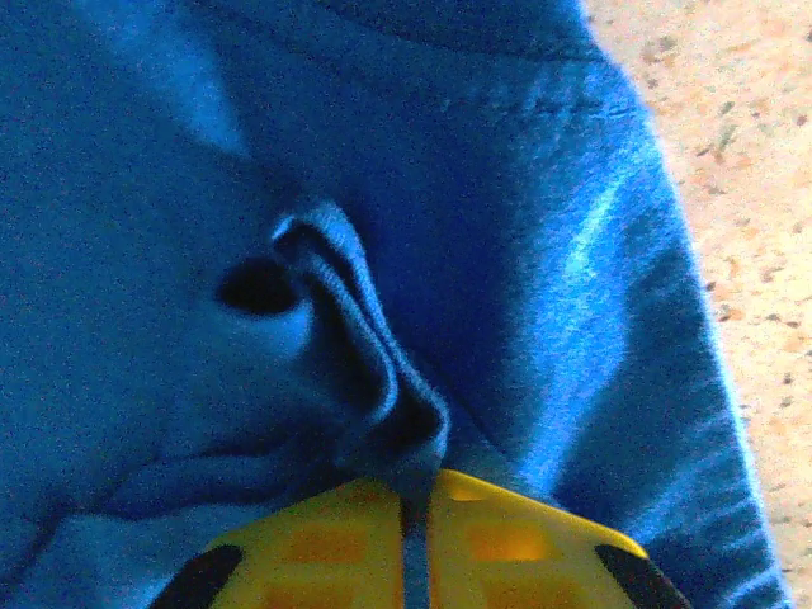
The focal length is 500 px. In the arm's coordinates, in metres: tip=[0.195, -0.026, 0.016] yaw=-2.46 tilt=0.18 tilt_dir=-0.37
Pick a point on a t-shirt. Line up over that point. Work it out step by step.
T-shirt: at (368, 369)
Where the gripper would land: (415, 494)
Offset right in the image ≈ -0.008 m
Offset up in the image ≈ 0.026 m
Image right, in the arm's axes = (cos(yaw), sin(yaw)) = (cos(-2.46), sin(-2.46)) = (-0.777, -0.630)
Image up, in the arm's axes = (-sin(yaw), cos(yaw)) = (0.630, -0.777)
Move = offset right × image right + offset up × image up = -0.008 × (-0.777, -0.630) + 0.026 × (0.630, -0.777) = (0.023, -0.015) m
Goal = tip + move = (0.195, -0.026) + (0.023, -0.015) = (0.218, -0.041) m
Length of the move = √(0.023² + (-0.015)²) = 0.027 m
Lined up before moving (within 0.02 m)? 0.027 ≥ 0.02, so no
